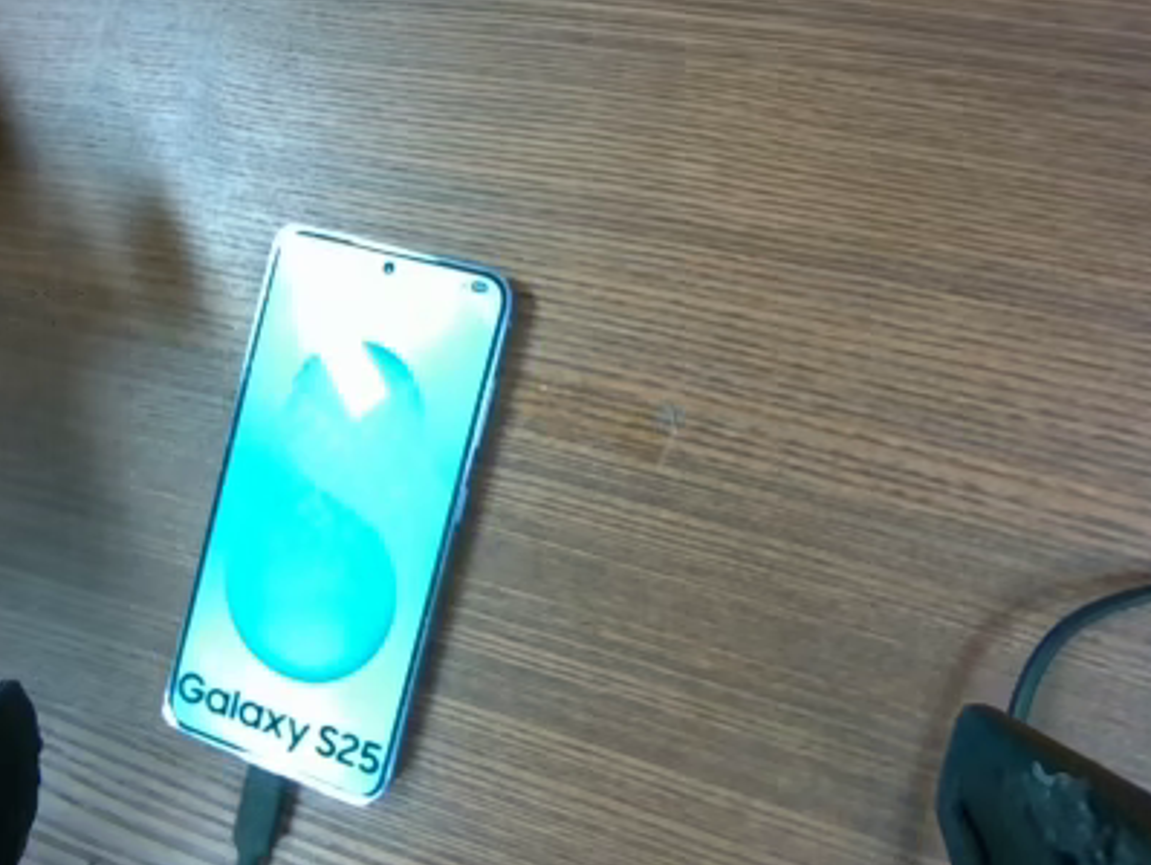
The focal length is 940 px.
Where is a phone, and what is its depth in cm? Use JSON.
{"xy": [380, 316], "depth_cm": 25.0}
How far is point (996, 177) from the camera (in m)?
0.223
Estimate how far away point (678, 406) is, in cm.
23.9
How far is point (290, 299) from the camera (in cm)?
25.6
